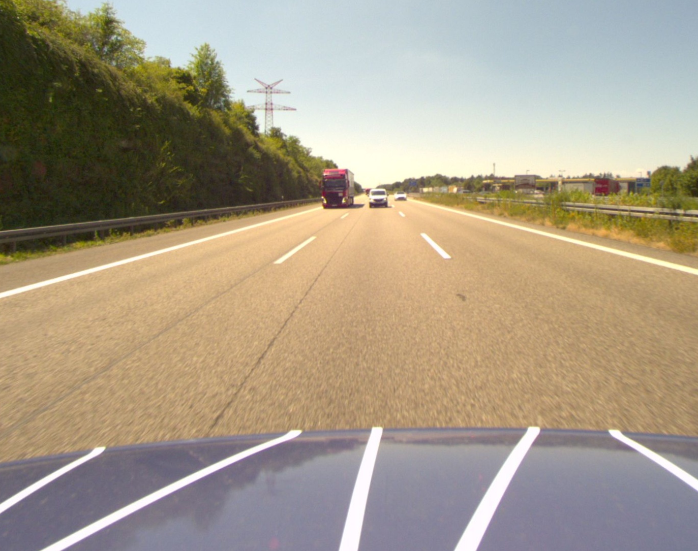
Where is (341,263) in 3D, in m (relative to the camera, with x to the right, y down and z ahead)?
(-0.14, -0.33, 10.89)

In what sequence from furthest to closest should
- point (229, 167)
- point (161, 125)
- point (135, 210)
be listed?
point (229, 167)
point (161, 125)
point (135, 210)

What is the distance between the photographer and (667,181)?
2765 inches

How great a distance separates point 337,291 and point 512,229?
449 inches

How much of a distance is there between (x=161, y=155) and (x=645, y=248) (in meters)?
24.6

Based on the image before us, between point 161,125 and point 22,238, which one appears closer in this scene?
point 22,238

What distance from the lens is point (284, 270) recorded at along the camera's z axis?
33.6 ft

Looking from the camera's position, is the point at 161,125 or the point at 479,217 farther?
the point at 161,125

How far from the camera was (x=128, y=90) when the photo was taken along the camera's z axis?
24.8 m

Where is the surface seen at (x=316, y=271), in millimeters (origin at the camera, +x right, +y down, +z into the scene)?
(-656, -137, 9923)

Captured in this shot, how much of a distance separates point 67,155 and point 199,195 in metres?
12.8

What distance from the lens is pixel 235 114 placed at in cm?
5112

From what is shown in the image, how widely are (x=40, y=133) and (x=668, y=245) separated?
21.6 meters

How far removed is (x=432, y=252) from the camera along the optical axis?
1193 centimetres

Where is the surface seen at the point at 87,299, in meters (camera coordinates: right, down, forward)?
(-4.34, 0.32, 8.21)

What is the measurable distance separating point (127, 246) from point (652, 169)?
80.4 meters

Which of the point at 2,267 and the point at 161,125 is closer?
the point at 2,267

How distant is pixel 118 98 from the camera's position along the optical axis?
930 inches

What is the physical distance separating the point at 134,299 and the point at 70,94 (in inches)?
667

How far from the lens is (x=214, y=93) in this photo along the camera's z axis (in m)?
43.0

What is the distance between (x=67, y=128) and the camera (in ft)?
65.2

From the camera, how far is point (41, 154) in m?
18.1

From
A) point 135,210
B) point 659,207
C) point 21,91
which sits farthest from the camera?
point 135,210
